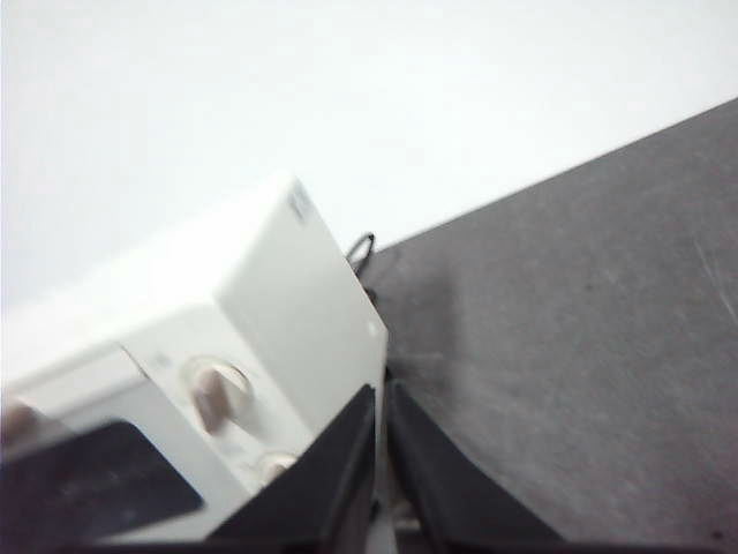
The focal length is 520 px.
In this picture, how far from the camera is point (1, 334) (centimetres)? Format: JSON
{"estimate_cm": 44.7}
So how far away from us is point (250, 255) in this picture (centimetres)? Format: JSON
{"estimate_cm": 30.8}
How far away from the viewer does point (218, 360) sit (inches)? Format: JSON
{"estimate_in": 10.9}
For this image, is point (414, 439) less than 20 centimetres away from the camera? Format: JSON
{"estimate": true}
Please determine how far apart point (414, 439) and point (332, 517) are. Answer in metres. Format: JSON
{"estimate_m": 0.024}
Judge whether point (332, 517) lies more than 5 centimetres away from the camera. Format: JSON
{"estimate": true}
